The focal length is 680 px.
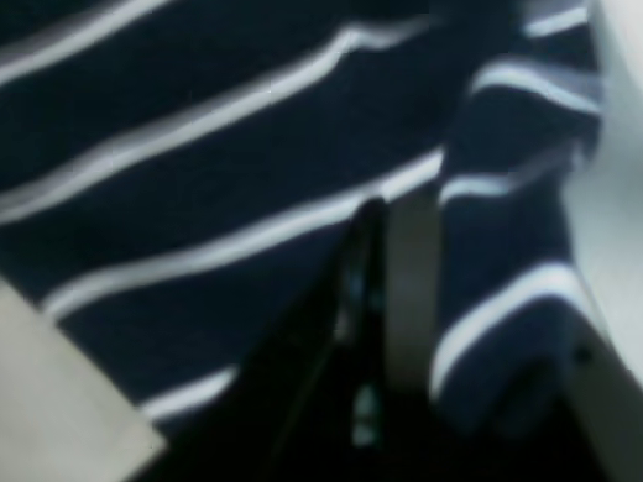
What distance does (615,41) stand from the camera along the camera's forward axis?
0.408 feet

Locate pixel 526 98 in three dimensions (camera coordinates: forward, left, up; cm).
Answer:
(12.5, -3.8, 2.7)

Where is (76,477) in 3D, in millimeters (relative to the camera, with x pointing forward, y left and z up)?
(304, 104, -103)

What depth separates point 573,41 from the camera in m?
0.12

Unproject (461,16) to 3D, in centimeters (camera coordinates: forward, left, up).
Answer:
(13.0, -2.7, 4.3)

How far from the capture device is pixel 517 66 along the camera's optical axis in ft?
0.42

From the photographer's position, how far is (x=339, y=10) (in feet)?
0.46

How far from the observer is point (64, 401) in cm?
28.2

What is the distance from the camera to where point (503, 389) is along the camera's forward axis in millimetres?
79

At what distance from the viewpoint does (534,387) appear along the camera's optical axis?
0.08 m

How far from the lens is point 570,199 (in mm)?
143

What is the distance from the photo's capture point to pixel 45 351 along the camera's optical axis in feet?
0.90
